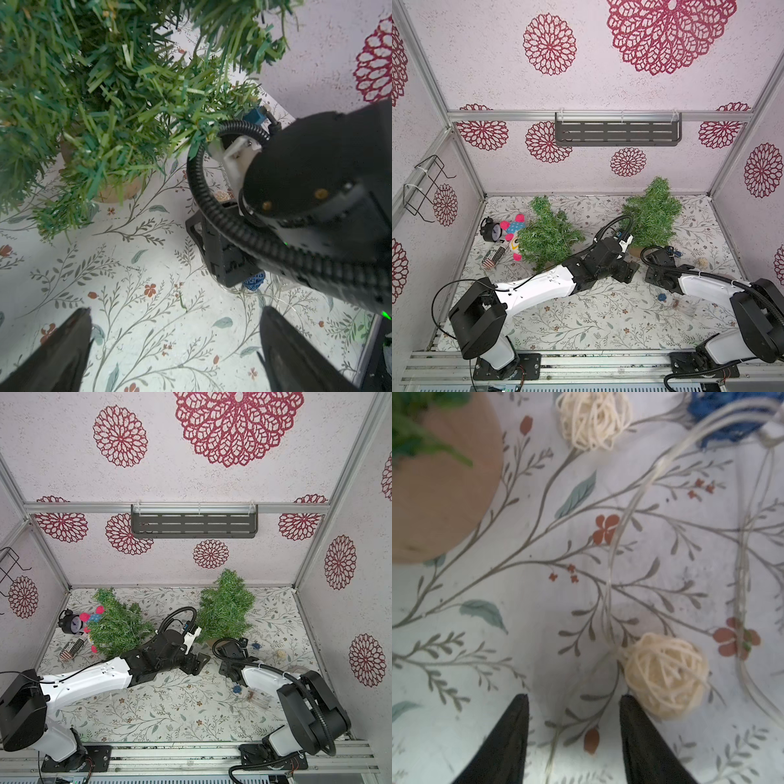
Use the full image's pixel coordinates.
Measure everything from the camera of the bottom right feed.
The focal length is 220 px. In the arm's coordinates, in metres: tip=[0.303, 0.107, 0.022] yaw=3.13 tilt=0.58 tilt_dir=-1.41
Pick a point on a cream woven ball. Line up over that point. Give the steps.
Cream woven ball: at (665, 673)
Where the gripper would land: (578, 698)
Gap right in the image ≈ 0.035 m
Gap up in the image ≈ 0.018 m
Image right, in the arm's axes = (cos(yaw), sin(yaw)) = (cos(3.13), sin(3.13)) = (-1.000, 0.012)
Image up, in the arm's axes = (-sin(yaw), cos(yaw)) = (-0.012, -1.000)
Move = gap right · image right + gap up · image up = 0.035 · (-1.000, 0.012) + 0.018 · (-0.012, -1.000) = (-0.035, -0.018) m
Goal = tip + move = (0.303, 0.107) + (-0.035, -0.018) = (0.268, 0.089) m
Distance to move = √((-0.035)² + (-0.018)²) = 0.039 m
Already lined up (within 0.02 m)? 0.039 ≥ 0.02, so no
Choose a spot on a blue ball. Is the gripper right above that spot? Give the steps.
Blue ball: at (738, 428)
Where the gripper would land: (578, 698)
Gap right in the image ≈ 0.075 m
Gap up in the image ≈ 0.117 m
Image right, in the arm's axes = (cos(yaw), sin(yaw)) = (cos(3.13), sin(3.13)) = (-1.000, 0.012)
Image up, in the arm's axes = (-sin(yaw), cos(yaw)) = (-0.012, -1.000)
Move = gap right · image right + gap up · image up = 0.075 · (-1.000, 0.012) + 0.117 · (-0.012, -1.000) = (-0.076, -0.116) m
Goal = tip + move = (0.303, 0.107) + (-0.076, -0.116) = (0.227, -0.009) m
Distance to move = √((-0.076)² + (-0.116)²) = 0.139 m
Lined up (within 0.02 m)? 0.139 ≥ 0.02, so no
